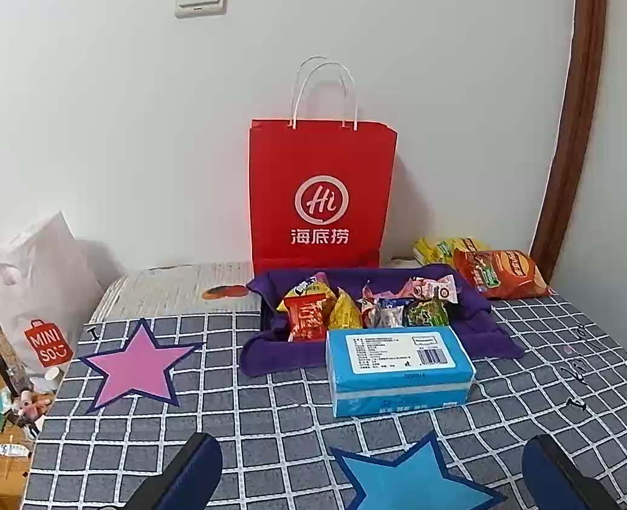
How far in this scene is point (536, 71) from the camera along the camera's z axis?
65.4 cm

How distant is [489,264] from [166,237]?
0.613 m

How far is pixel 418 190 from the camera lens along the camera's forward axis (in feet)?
2.443

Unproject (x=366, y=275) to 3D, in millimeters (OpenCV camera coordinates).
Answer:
(90, 34, 628)

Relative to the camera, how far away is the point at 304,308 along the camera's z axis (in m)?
0.473

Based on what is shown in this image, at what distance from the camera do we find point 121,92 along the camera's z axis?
56.7 cm

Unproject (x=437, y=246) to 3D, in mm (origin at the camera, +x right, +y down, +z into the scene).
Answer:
(239, -21, 698)

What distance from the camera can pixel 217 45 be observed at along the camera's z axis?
56.8 centimetres

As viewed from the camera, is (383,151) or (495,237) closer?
(383,151)

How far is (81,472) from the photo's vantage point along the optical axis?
0.280 m

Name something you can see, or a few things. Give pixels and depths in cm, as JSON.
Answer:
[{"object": "blue box", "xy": [400, 372], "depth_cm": 36.0}, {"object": "orange chip bag", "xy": [500, 275], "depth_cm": 61.4}, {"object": "yellow bag", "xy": [443, 250], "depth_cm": 68.7}, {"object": "blue star", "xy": [409, 509], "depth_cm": 26.0}, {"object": "purple tray", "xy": [476, 308], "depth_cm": 52.4}, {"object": "red paper bag", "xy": [321, 196], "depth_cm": 59.2}]

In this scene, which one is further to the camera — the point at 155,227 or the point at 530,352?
the point at 155,227

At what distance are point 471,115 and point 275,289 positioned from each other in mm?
523

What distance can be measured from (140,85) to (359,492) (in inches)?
27.36

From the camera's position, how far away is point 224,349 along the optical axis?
1.568 feet

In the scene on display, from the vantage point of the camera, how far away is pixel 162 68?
1.860 ft

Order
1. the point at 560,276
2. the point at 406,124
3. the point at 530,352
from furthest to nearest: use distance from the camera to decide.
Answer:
the point at 560,276, the point at 406,124, the point at 530,352

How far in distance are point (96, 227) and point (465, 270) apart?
0.711 meters
